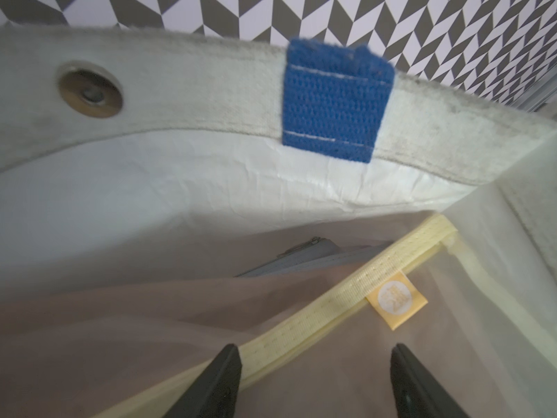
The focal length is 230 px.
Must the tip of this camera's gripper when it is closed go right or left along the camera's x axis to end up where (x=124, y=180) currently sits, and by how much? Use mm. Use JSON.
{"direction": "left", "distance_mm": 75}

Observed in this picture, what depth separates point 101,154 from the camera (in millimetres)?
99

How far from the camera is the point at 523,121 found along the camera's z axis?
85 mm

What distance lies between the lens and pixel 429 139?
0.313 feet

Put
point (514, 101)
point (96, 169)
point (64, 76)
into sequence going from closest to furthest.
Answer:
point (64, 76) → point (96, 169) → point (514, 101)

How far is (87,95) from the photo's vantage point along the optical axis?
0.086 metres

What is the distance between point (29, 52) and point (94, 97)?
16 millimetres

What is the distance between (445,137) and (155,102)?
0.116 m

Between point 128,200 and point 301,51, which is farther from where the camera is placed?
point 128,200

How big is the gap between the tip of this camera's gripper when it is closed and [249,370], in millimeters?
23

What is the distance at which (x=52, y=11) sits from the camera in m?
0.160

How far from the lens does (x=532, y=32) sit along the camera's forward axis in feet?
1.047

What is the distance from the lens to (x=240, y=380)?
9.8 centimetres

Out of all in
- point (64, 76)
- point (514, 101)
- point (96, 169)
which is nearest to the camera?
point (64, 76)

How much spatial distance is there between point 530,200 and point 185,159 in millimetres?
151

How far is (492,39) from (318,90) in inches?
15.10

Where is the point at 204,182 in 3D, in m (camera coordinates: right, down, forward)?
(-0.036, -0.012, 0.118)

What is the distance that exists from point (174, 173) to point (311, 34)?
0.187 meters

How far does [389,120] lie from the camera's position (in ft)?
0.308

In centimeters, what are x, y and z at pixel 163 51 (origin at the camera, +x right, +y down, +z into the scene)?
(-3.7, -4.9, 8.2)

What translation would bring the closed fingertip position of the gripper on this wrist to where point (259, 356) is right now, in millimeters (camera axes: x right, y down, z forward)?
(-15, 7, 8)

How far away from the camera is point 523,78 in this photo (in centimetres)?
40.2

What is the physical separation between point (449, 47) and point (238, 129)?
33.5 centimetres

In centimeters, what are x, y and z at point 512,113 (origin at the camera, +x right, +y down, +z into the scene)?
(9.1, -3.5, 8.5)

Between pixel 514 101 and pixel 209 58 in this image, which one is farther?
pixel 514 101

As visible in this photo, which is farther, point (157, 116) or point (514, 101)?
point (514, 101)
